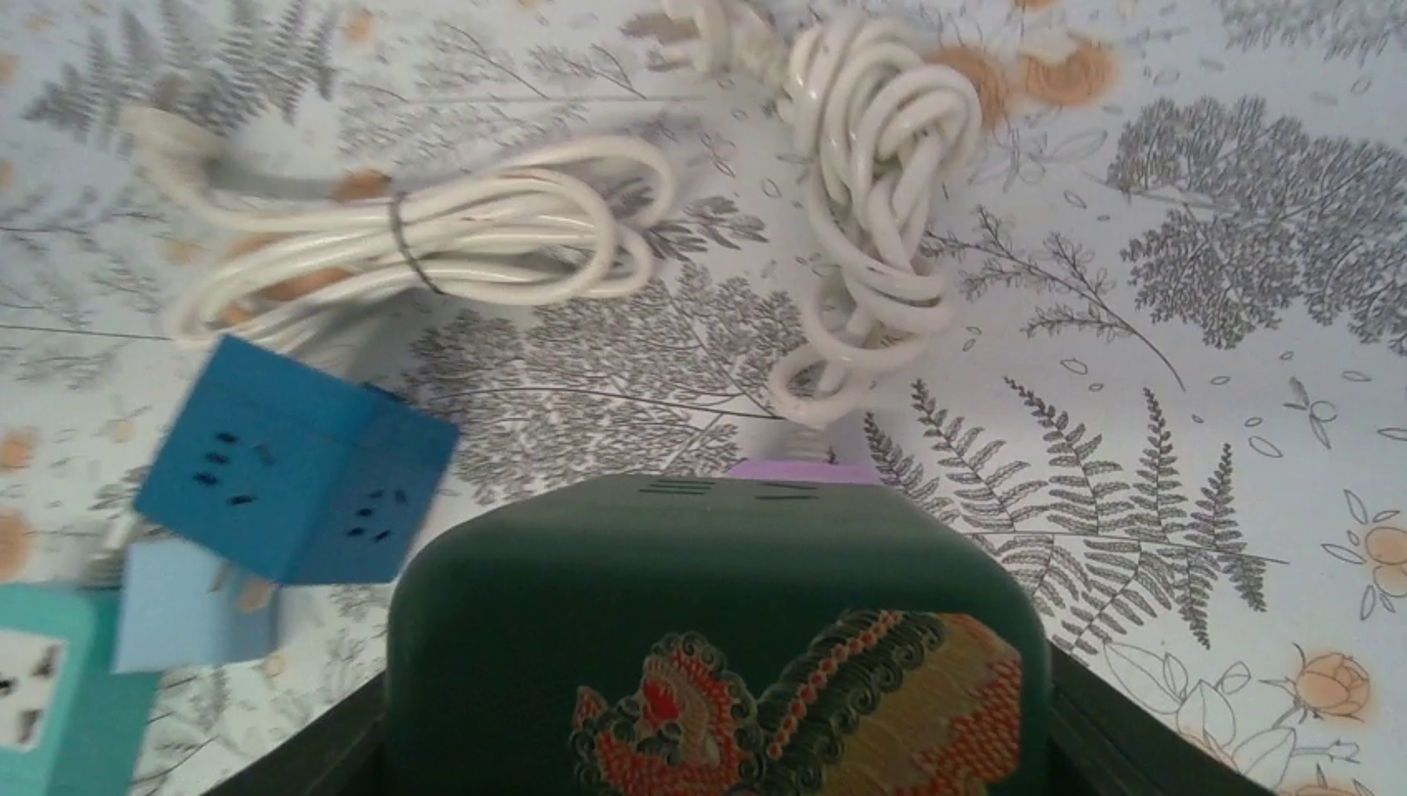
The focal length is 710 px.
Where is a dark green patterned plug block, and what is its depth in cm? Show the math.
Pixel: (671, 637)
Edges: (390, 635), (1042, 635)
Apparent size = 1042 - 390 = 652 px
True size ≈ 5.4 cm
Distance from the camera = focal length × true size / apparent size = 710 × 5.4 / 652 = 5.9 cm
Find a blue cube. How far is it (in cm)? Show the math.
Pixel: (301, 463)
Edges: (249, 571), (339, 381)
Apparent size = √((339 - 249)² + (571 - 381)²) = 210 px
True size ≈ 5.8 cm
Distance from the camera = focal length × true size / apparent size = 710 × 5.8 / 210 = 19.6 cm
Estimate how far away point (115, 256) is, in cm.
30.0
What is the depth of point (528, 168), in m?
0.23
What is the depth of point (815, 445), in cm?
23.7
